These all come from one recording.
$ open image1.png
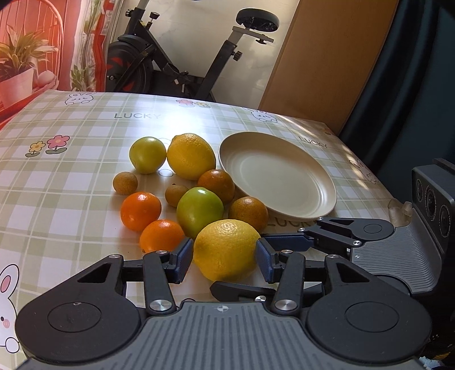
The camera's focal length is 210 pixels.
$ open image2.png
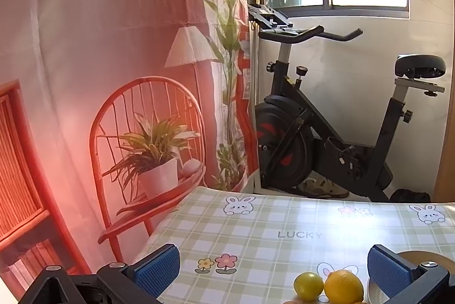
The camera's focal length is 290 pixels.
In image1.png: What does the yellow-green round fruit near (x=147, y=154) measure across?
Around 4.6 cm
